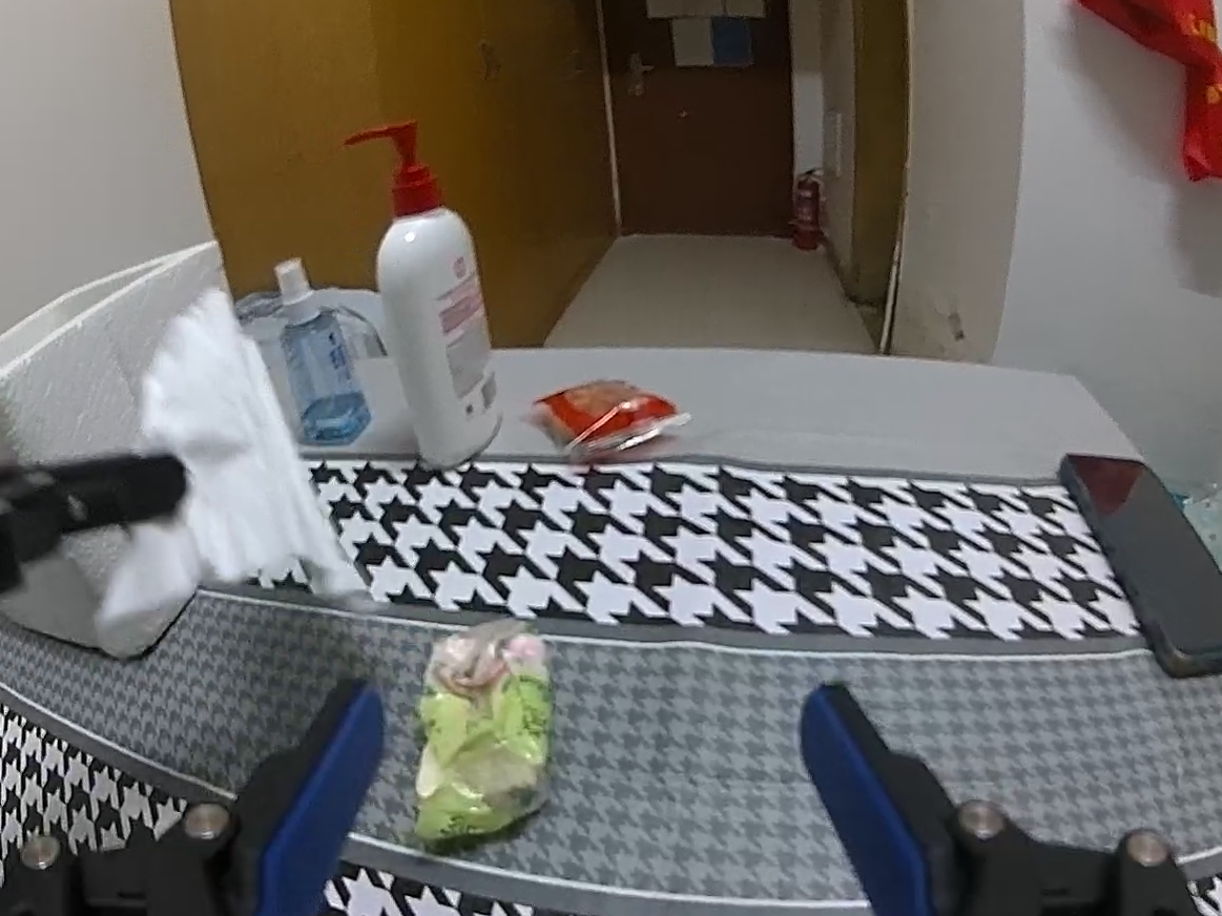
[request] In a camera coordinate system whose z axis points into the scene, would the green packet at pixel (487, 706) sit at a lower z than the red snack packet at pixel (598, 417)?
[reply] Yes
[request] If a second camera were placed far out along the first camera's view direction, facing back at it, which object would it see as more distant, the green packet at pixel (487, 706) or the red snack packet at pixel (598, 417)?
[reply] The green packet
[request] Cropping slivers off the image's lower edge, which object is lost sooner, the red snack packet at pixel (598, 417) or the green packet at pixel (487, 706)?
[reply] The green packet
